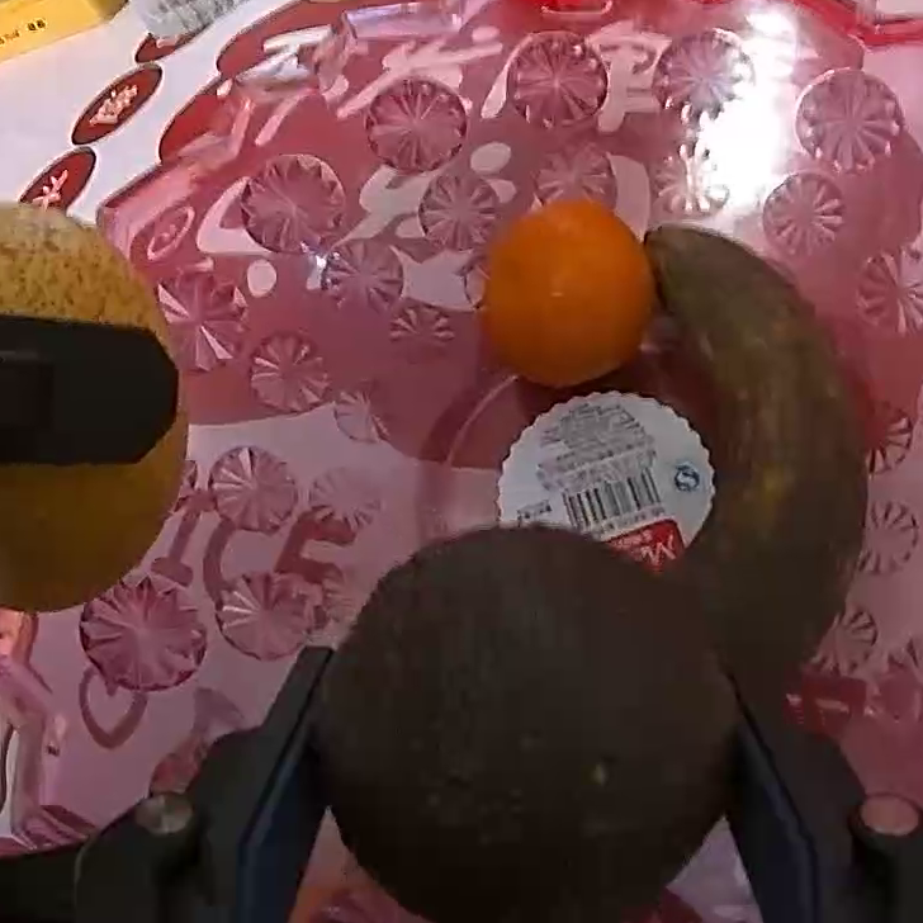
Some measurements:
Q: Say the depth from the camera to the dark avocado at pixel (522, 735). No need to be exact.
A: about 8 centimeters
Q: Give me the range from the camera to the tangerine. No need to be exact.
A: about 18 centimeters
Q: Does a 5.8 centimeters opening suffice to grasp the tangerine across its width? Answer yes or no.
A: yes
